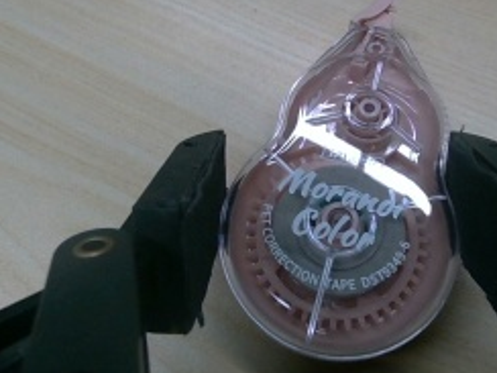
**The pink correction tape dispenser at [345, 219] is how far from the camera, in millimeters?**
79 millimeters

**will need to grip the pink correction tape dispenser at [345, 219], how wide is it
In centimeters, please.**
4.2 centimeters

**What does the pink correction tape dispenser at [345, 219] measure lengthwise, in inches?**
2.4 inches

